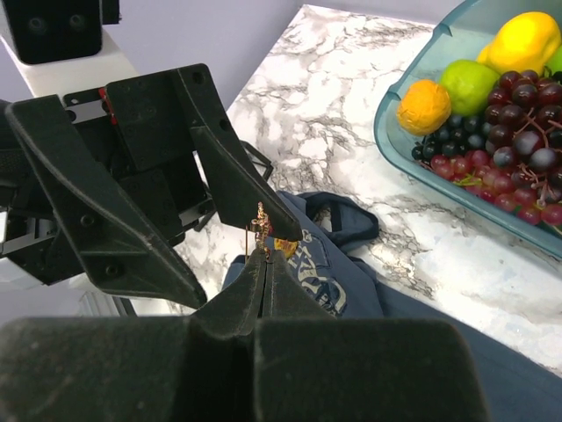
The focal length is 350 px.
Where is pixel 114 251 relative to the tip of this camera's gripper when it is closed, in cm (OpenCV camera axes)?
(-7.6, -0.1, 1.7)

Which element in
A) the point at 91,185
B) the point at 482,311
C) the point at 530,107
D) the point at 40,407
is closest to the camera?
the point at 40,407

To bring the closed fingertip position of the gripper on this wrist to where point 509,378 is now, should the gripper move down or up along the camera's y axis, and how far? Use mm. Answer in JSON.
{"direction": "down", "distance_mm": 136}

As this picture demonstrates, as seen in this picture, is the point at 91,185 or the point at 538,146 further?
the point at 538,146

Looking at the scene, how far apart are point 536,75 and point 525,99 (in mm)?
54

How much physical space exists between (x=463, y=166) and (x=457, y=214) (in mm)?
62

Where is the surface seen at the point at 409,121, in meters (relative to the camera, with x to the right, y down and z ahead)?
(0.144, -0.103, 0.390)

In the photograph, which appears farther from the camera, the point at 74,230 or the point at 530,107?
the point at 530,107

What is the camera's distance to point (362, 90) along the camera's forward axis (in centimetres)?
55.1

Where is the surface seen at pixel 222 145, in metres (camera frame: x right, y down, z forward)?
(-0.034, -0.038, 0.195)

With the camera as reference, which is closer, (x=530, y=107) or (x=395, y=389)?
(x=395, y=389)

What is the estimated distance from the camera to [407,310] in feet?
1.296

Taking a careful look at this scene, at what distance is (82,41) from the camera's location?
0.178 m

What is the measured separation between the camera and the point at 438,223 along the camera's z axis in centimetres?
41.5

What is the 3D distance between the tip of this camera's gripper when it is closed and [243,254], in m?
0.429

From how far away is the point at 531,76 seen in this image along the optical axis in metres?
0.345

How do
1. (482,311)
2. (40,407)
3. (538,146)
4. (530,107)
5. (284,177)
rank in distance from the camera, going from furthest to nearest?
(284,177) → (482,311) → (530,107) → (538,146) → (40,407)

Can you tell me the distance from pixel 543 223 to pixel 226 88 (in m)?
0.635

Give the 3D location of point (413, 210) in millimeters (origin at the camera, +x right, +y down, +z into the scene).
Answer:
(165, -3, 438)

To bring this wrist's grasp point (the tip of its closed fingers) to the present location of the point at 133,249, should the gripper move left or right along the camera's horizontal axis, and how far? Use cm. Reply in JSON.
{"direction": "left", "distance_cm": 6.3}

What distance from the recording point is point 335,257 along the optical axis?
411mm

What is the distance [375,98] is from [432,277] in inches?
11.31

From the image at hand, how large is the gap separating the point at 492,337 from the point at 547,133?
203mm

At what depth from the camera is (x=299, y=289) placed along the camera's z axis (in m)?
0.099

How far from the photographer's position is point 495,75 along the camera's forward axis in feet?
1.252

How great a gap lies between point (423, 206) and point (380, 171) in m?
0.081

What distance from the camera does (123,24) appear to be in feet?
1.907
